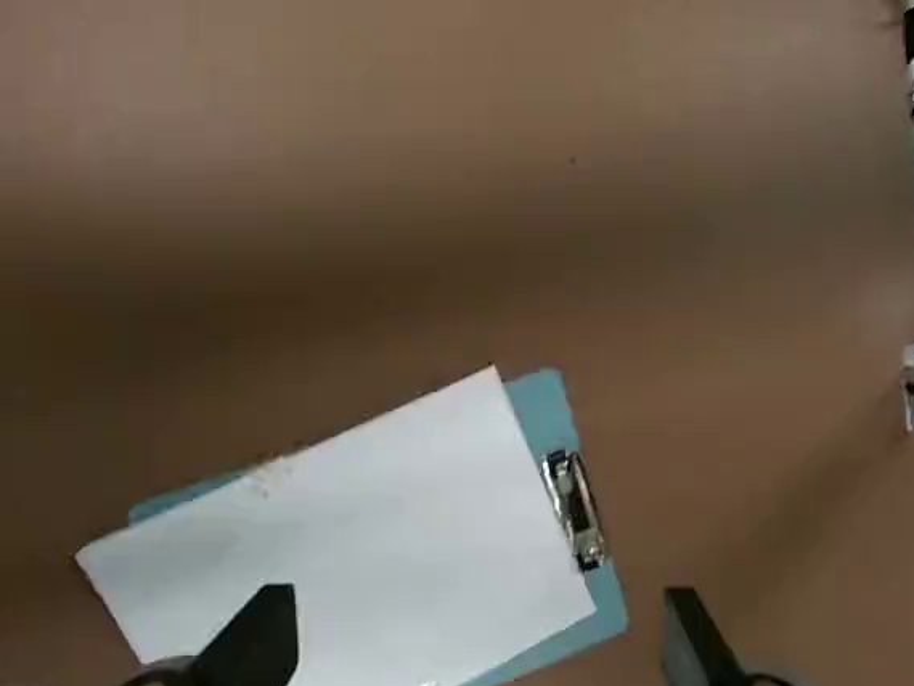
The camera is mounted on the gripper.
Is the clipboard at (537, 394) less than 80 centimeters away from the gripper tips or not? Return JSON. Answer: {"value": true}
